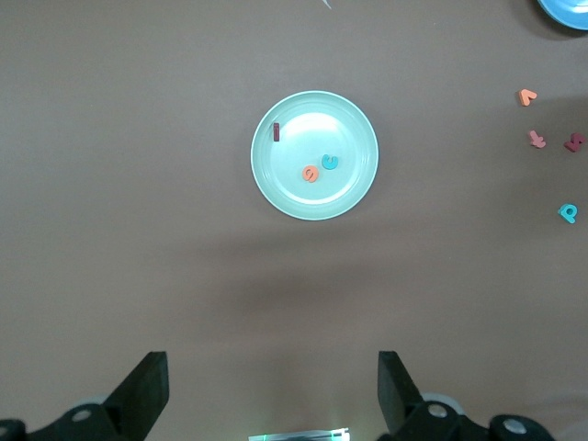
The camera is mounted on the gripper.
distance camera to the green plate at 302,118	556mm.
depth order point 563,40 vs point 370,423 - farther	Point 370,423.
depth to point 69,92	551mm.
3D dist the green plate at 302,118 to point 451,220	300mm.
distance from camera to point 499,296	627mm.
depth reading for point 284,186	577mm.
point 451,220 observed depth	599mm.
